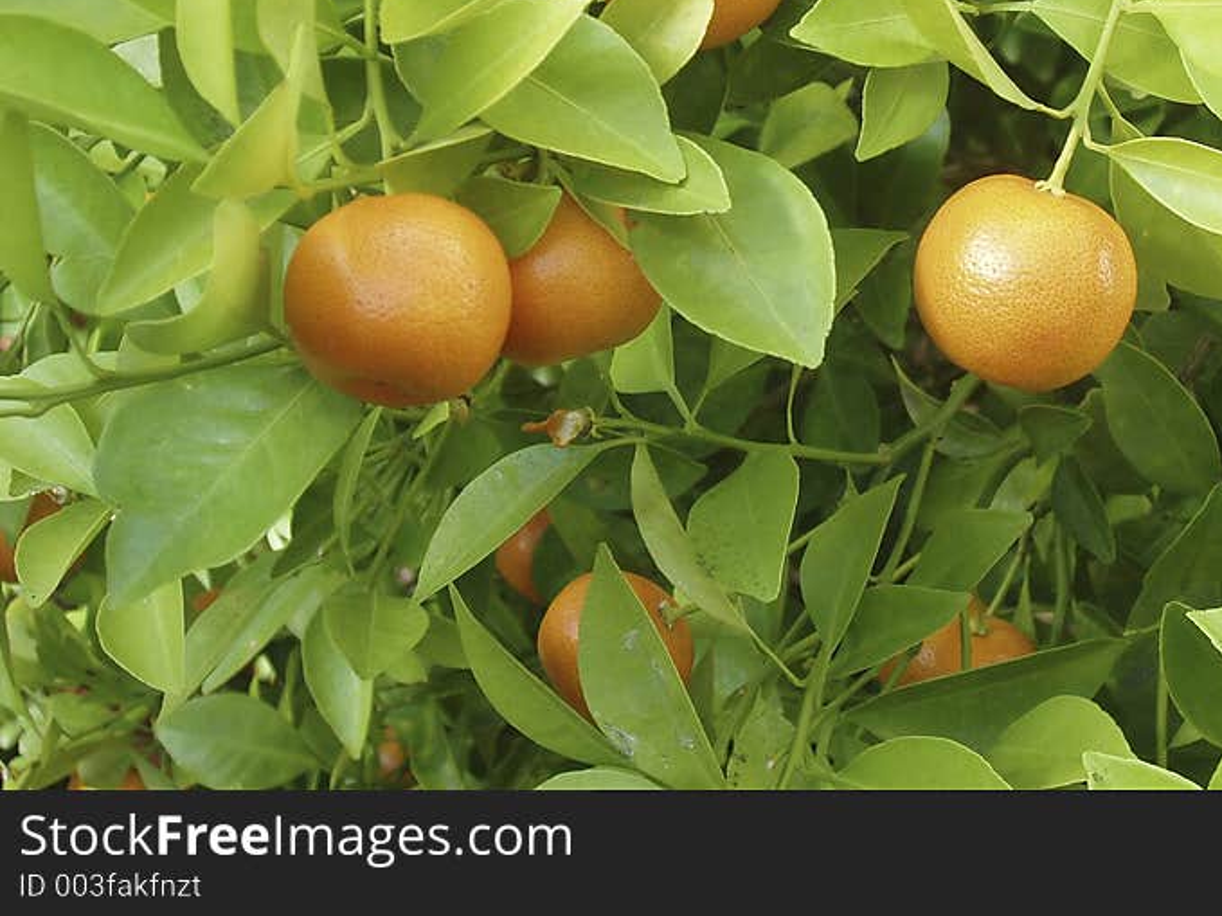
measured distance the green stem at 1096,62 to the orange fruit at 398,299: 15.7 centimeters.
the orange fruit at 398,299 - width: 4.3 centimeters.
